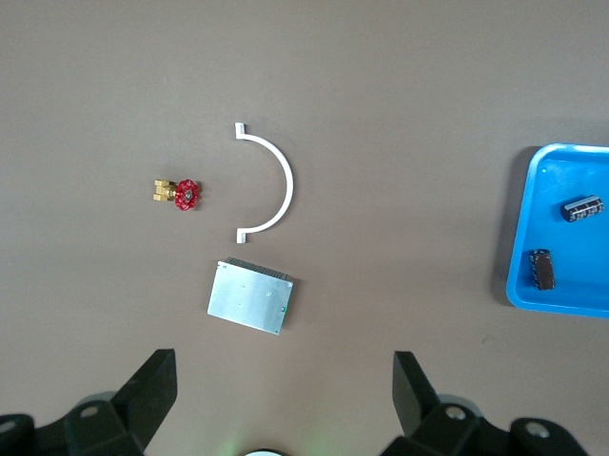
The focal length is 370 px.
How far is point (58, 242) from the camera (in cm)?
67.6
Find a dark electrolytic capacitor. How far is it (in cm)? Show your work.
Pixel: (542, 270)
Opposite edges: (538, 249), (546, 290)
Span in the image = sqrt((546 - 538)**2 + (290 - 249)**2) = 42 px
Real span ~ 6.7 cm
Depth = focal length * real span / span in the image = 370 * 6.7 / 42 = 59.0 cm
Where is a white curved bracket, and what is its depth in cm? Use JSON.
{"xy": [240, 127], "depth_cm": 59.2}
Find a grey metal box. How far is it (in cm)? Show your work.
Pixel: (250, 294)
Opposite edges: (213, 284), (287, 306)
Span in the image = sqrt((287 - 213)**2 + (306 - 284)**2) = 77 px
Real span ~ 13.0 cm
Depth = focal length * real span / span in the image = 370 * 13.0 / 77 = 62.5 cm
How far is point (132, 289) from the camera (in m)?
0.679
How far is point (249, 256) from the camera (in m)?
0.648
